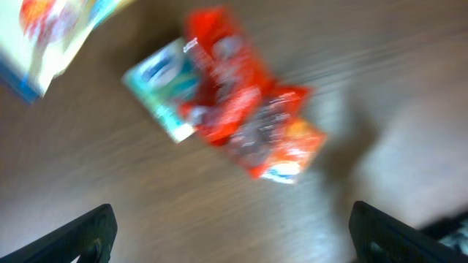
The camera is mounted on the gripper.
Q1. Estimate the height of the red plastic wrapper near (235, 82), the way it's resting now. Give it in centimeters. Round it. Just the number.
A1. 8

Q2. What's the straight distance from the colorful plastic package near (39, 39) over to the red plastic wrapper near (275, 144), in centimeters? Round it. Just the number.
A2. 21

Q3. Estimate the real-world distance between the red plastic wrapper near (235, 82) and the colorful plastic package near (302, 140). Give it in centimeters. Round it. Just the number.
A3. 12

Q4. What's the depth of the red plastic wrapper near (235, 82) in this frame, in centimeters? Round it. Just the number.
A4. 17

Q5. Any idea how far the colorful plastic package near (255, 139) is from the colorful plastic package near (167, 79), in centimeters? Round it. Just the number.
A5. 10

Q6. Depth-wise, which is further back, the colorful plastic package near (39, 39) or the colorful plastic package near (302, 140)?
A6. colorful plastic package near (302, 140)

